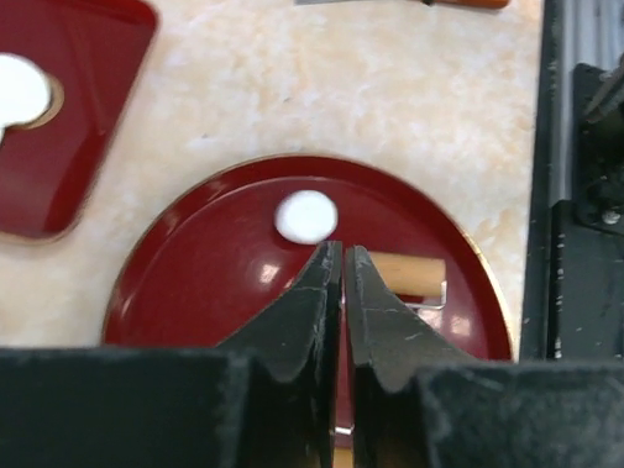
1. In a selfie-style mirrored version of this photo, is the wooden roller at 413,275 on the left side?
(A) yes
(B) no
A
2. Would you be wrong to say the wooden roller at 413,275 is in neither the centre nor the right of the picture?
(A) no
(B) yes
B
